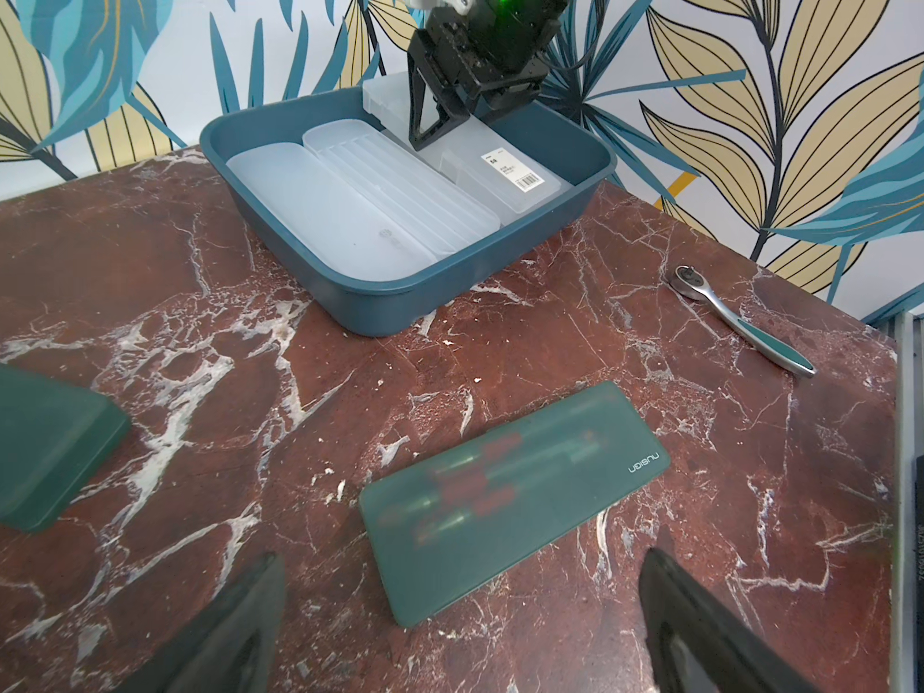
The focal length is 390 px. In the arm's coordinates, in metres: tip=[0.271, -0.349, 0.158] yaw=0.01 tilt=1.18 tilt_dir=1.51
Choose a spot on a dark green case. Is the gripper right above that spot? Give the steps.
Dark green case: pixel (458, 515)
Going straight down, the gripper lands at: (413, 635)
Error right in the image ~ 0.021 m
Error up in the image ~ 0.051 m
Image right, in the arm's axes = (cos(yaw), sin(yaw)) = (cos(0.01), sin(0.01)) = (1.000, 0.010)
Image up, in the arm's axes = (-sin(yaw), cos(yaw)) = (-0.010, 1.000)
Move = error right * image right + error up * image up = 0.021 * (1.000, 0.010) + 0.051 * (-0.010, 1.000) = (0.020, 0.051) m
Target = tip + move = (0.271, -0.349) + (0.020, 0.051) = (0.291, -0.298) m
Length of the move = sqrt(0.020**2 + 0.051**2) = 0.055 m
Lined up (within 0.02 m)? 0.055 >= 0.02, so no
